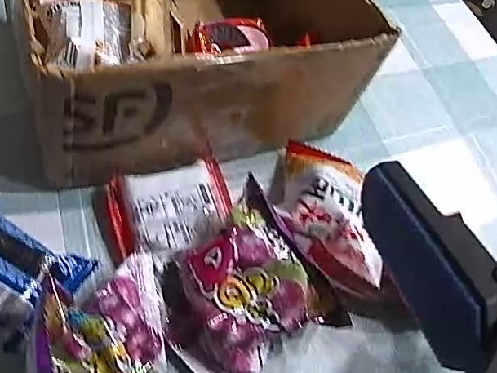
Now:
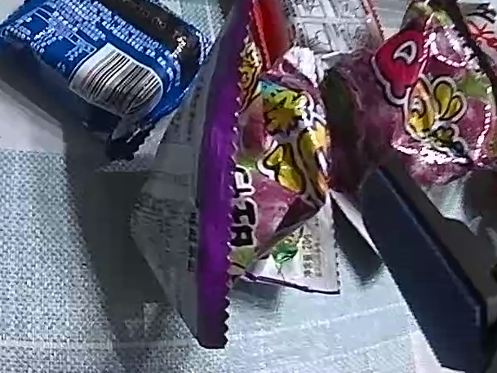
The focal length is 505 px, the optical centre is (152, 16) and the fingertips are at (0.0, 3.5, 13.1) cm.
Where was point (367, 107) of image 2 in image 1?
[190, 295]
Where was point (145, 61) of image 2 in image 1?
[17, 289]
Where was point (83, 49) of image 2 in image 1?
out of view
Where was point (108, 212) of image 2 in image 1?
out of view
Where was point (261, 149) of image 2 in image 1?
[77, 358]
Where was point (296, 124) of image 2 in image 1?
[101, 340]
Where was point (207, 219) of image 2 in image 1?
out of view
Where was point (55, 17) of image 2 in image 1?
out of view
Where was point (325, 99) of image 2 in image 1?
[164, 287]
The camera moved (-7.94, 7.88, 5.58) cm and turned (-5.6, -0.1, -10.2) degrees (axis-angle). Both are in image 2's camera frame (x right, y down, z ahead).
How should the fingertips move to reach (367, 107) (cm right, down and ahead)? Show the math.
Same point in image 1: (190, 295)
Lens distortion: too large to triangulate
Depth by eye: about 16.2 cm
Right of the camera: about 7.5 cm
Down from the camera: about 3.1 cm
Offset = (right, down, depth) - fingertips = (7.5, 3.1, 16.2) - (0.0, 3.5, 13.1) = (7.5, -0.4, 3.1) cm
Would closing now pinch that exact spot? no
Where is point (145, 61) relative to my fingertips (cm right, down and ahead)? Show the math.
Same point in image 1: (17, 289)
Lens distortion: too large to triangulate
Depth by eye: about 15.7 cm
Right of the camera = (x - centre x) * depth / focal length = (145 - 152) * 15.7 / 505 = -0.2 cm
Down from the camera = (y - centre y) * depth / focal length = (61 - 16) * 15.7 / 505 = 1.4 cm
Offset = (right, down, depth) - fingertips = (-0.2, 1.4, 15.7) - (0.0, 3.5, 13.1) = (-0.2, -2.1, 2.6) cm
Would closing now pinch that exact spot? no
